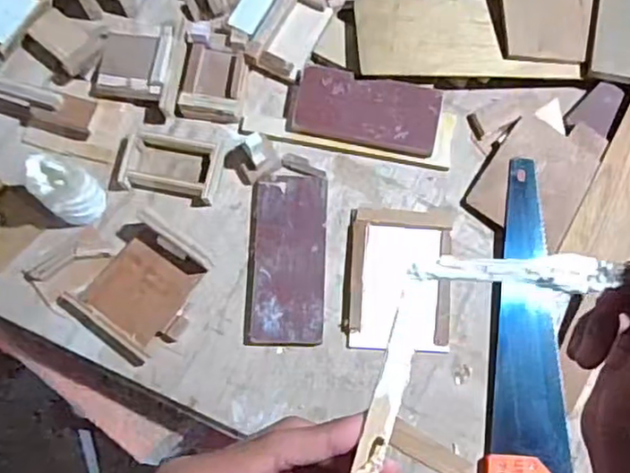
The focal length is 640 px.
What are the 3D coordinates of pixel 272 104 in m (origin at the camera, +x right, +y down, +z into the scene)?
(-0.053, -0.180, 0.914)

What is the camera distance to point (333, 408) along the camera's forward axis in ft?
2.58

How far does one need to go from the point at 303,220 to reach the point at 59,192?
0.940 ft

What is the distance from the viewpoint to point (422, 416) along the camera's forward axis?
2.578ft

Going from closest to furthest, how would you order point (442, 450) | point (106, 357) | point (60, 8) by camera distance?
point (442, 450)
point (106, 357)
point (60, 8)

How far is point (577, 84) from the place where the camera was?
2.889 feet

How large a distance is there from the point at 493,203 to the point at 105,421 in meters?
0.61

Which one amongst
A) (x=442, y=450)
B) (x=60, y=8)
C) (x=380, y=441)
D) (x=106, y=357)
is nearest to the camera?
(x=380, y=441)

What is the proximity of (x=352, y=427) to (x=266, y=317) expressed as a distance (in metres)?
0.55

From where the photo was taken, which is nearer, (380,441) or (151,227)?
(380,441)

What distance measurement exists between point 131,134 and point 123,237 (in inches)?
5.34

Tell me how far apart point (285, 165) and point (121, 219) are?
22.8 centimetres

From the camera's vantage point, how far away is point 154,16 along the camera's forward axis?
0.95 meters

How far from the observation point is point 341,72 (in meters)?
0.89

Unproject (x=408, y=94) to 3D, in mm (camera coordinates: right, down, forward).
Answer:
(131, -190, 870)

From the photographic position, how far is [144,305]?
824 mm

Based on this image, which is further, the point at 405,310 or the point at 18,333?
the point at 18,333

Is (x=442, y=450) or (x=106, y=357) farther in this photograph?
(x=106, y=357)

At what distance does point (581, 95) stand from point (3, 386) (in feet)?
4.65

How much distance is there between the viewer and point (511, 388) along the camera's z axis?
2.545ft

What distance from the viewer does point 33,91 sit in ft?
3.00

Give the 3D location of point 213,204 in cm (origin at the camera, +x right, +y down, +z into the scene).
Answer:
(-12.9, -3.9, 87.3)

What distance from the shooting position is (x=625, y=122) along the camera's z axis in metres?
0.84
